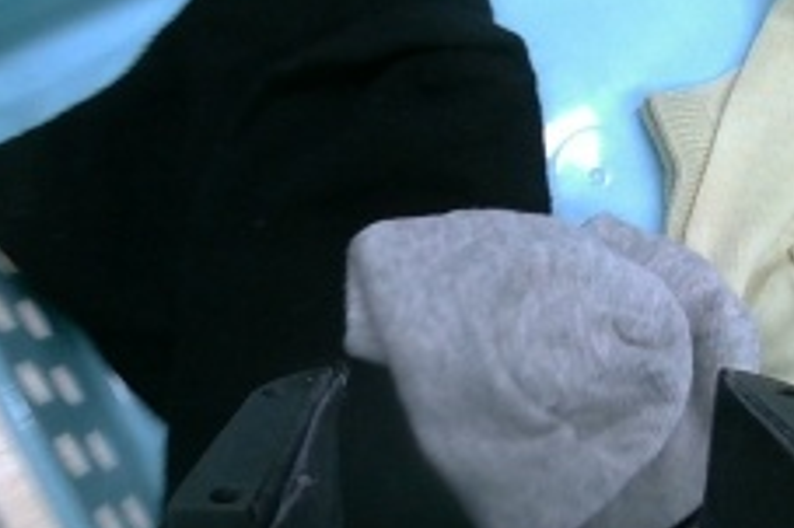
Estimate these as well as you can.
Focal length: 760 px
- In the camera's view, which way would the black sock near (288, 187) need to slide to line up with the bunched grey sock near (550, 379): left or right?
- right
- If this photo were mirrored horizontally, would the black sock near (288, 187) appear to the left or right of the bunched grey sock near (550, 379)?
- right
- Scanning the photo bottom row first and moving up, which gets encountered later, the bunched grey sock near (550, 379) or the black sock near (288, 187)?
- the black sock
